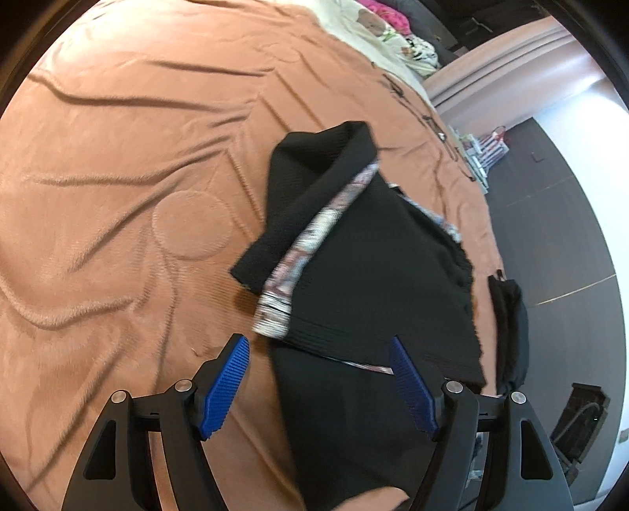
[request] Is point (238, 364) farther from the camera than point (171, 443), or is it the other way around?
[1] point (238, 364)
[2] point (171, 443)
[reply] 1
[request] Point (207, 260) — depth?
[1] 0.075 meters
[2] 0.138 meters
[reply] 2
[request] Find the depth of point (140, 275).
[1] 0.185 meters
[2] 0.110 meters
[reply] 2
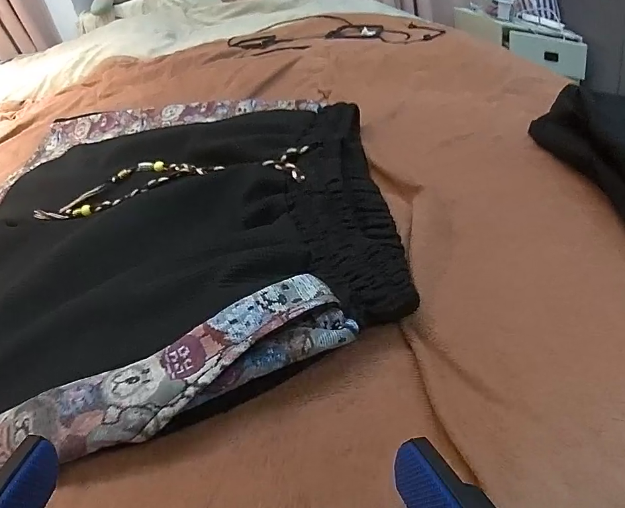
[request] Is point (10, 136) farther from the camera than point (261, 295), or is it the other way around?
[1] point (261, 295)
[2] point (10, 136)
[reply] 2
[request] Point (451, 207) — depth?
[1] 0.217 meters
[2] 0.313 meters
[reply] 2
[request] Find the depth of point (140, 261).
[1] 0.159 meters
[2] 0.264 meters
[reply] 2
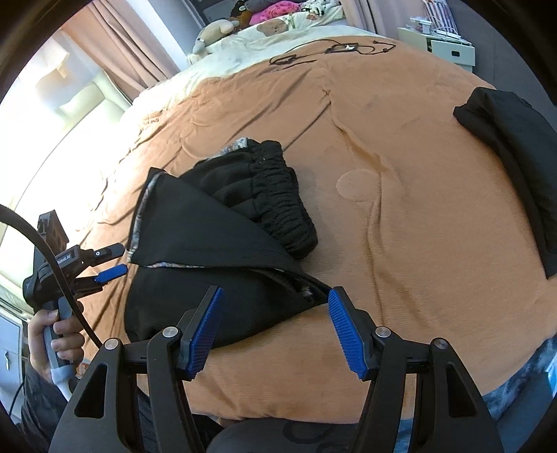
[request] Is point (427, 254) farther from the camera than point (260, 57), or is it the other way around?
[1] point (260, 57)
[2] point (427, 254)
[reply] 1
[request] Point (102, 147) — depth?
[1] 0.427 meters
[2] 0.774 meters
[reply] 2
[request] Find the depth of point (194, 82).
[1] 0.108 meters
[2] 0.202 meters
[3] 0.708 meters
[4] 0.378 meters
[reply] 3
